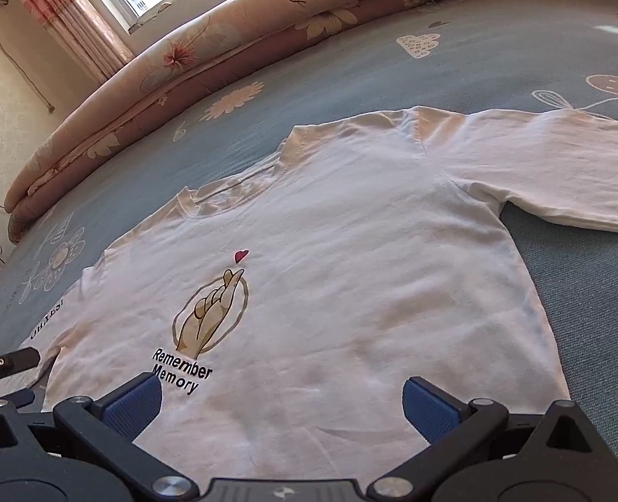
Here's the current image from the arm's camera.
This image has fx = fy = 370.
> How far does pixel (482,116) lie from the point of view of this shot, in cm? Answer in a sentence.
The distance between the lens and pixel (482,116) is 31.0 cm.
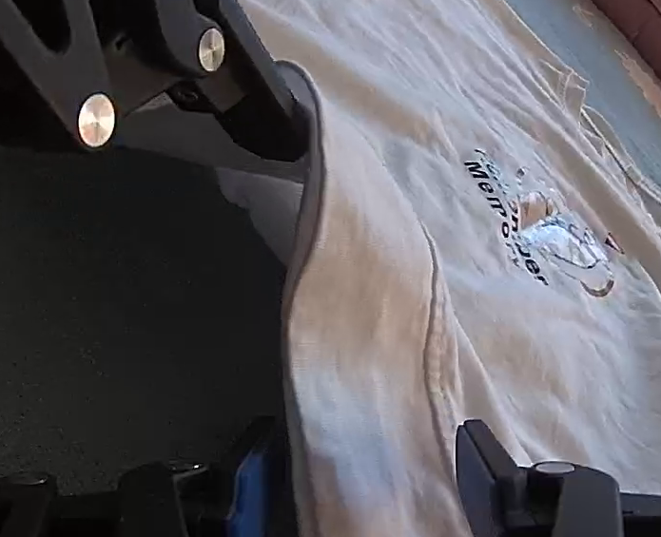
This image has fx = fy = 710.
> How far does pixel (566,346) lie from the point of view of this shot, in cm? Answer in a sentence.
The distance between the lens and pixel (566,346) is 27.1 cm.
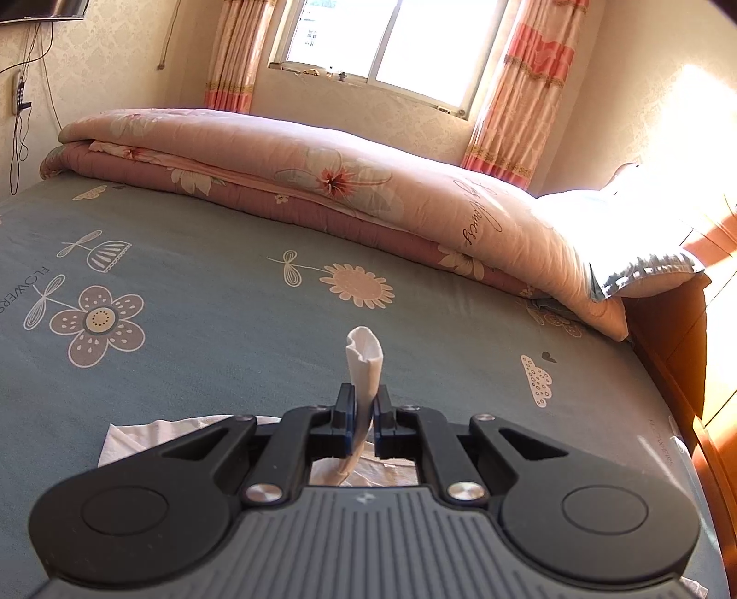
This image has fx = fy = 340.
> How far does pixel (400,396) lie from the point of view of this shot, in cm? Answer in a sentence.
The distance between the lens and pixel (400,396) is 47.2 cm.
